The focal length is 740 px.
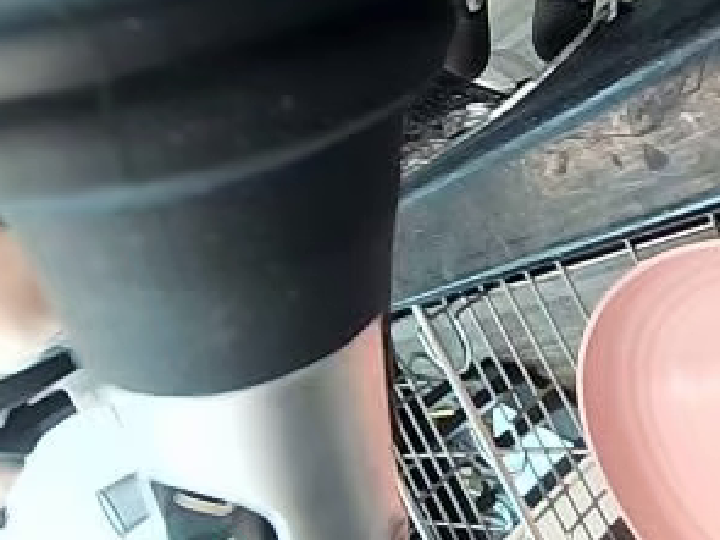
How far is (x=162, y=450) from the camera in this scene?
0.09 metres

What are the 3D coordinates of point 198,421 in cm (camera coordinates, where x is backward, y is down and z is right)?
(-8.0, 1.6, -1.6)

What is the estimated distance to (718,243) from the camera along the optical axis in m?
0.23

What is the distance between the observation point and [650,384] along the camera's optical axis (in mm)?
314

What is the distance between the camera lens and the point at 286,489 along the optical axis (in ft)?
0.29

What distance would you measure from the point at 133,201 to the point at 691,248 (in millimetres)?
207

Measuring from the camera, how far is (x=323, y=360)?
0.263 ft

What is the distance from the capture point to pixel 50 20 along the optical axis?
5.6 centimetres

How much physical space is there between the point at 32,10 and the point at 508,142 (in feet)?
0.48

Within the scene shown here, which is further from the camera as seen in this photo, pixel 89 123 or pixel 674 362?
pixel 674 362

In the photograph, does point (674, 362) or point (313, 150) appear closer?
point (313, 150)

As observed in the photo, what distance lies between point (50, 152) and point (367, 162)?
0.089 feet

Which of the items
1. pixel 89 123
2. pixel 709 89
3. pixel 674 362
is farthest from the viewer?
pixel 674 362

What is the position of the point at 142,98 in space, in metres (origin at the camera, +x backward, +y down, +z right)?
(-0.059, -0.014, -0.017)

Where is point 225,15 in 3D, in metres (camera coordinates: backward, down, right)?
(-0.057, -0.020, -0.010)

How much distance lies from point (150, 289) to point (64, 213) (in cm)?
1.0

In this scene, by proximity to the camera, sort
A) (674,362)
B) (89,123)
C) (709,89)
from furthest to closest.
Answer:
(674,362) → (709,89) → (89,123)

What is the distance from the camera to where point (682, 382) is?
1.009 feet

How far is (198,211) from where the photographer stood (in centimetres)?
6.6

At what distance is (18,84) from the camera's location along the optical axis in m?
0.06

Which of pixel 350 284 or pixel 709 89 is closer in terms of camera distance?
pixel 350 284

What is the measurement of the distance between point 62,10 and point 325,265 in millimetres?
32
